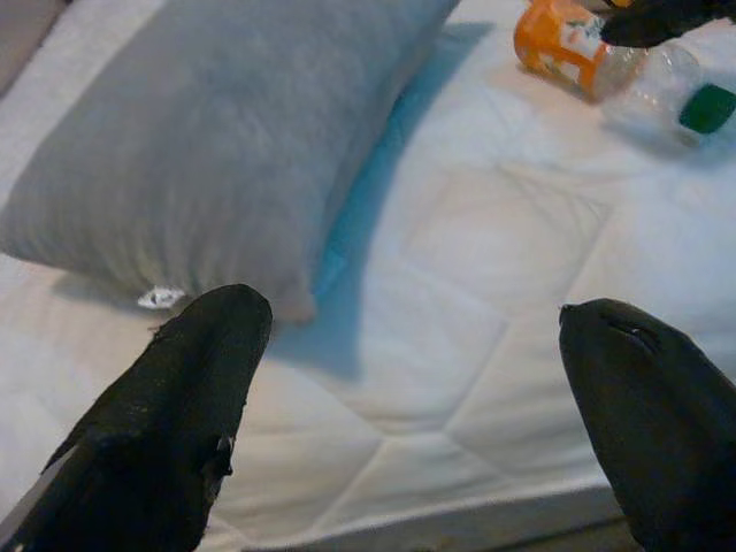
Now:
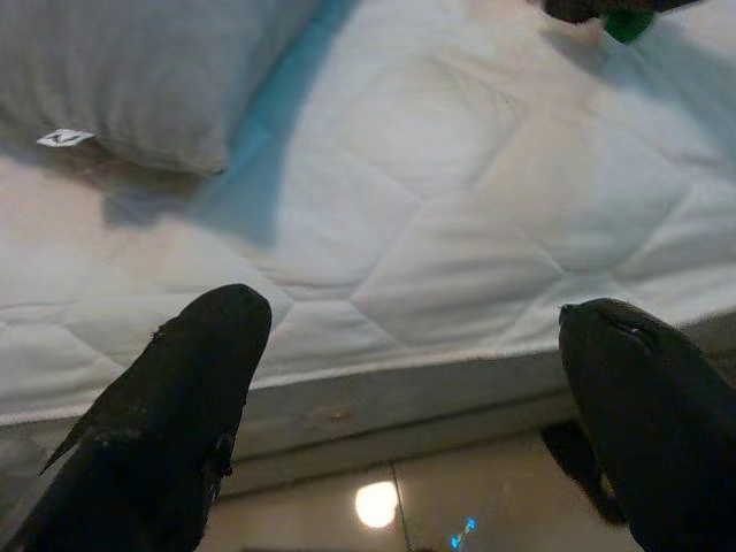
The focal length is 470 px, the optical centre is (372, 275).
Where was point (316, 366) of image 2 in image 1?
[412, 504]
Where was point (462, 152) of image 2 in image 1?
[546, 262]
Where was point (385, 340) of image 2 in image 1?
[486, 472]
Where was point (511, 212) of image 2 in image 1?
hidden
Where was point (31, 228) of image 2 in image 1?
hidden
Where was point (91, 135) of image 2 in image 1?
[184, 293]
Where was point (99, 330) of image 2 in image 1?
hidden
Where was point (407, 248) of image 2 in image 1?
[500, 371]
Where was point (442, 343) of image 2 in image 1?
[549, 470]
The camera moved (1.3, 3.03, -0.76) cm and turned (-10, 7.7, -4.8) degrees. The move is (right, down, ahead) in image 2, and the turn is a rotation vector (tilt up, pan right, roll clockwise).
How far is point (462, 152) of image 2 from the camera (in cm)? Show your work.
Match in image 1: (546, 262)
Lens distortion: small
Corrected for the turn = (546, 262) rotated by (10, -7.7, 4.8) degrees = (483, 193)
Parallax in y = 193 − 152 = 41 px
Pixels from centre = 193 − 275 = -82 px
Depth = (focal length × move down − pixels from centre × move ahead) ÷ parallax = (470 × 3.03 − (-82) × (-0.76)) ÷ 41 = (1424.1 − 62.32) ÷ 41 = 1361.78 ÷ 41 = 33.2 cm
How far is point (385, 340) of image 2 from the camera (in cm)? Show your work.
Match in image 1: (486, 472)
Lens distortion: small
Corrected for the turn = (486, 472) rotated by (10, -7.7, 4.8) degrees = (404, 384)
Parallax in y = 384 − 340 = 44 px
Pixels from centre = 384 − 275 = 109 px
Depth = (focal length × move down − pixels from centre × move ahead) ÷ parallax = (470 × 3.03 − 109 × (-0.76)) ÷ 44 = (1424.1 − (-82.84)) ÷ 44 = 1506.94 ÷ 44 = 34.2 cm
